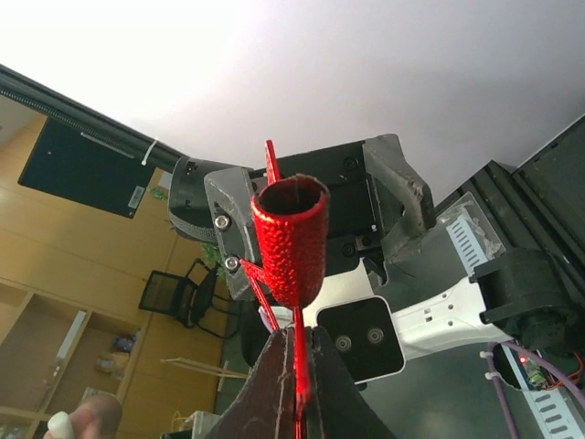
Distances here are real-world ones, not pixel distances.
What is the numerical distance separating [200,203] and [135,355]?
3.364 metres

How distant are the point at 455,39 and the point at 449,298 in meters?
0.354

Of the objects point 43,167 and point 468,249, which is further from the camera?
point 43,167

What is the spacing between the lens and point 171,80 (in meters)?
0.529

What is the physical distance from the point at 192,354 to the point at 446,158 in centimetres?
330.6

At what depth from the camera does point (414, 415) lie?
1.815 feet

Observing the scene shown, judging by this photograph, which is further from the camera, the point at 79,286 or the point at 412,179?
the point at 79,286

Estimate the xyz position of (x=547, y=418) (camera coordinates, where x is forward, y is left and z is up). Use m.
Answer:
(0.401, -0.293, -0.224)

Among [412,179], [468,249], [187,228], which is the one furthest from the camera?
[468,249]

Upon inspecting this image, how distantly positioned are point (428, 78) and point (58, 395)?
3.434 meters

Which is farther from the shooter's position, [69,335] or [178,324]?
[178,324]

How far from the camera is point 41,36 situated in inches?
19.21

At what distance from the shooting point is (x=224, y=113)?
56.7 centimetres

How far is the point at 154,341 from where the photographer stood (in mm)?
3278

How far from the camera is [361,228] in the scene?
19.9 centimetres

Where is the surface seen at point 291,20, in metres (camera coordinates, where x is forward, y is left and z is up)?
(0.472, -0.003, 0.266)

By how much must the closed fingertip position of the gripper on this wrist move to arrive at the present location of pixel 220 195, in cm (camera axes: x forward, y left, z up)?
(6.6, 3.3, 4.5)

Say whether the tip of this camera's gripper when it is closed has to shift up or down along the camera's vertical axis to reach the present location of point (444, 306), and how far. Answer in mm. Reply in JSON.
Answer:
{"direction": "down", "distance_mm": 64}

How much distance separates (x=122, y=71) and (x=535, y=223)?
0.640 meters

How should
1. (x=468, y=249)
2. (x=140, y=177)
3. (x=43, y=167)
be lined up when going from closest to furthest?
(x=468, y=249), (x=43, y=167), (x=140, y=177)

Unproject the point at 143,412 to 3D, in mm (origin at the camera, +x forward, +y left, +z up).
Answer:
(2961, 1220, -1607)

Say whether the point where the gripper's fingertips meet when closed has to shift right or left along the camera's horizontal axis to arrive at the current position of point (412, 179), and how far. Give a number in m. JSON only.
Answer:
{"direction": "right", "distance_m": 0.042}

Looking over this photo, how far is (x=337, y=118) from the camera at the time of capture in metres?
0.571

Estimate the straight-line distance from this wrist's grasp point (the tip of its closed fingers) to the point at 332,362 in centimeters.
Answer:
2.7

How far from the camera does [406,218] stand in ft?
0.446

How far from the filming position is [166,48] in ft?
1.635

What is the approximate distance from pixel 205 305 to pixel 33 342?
1.421m
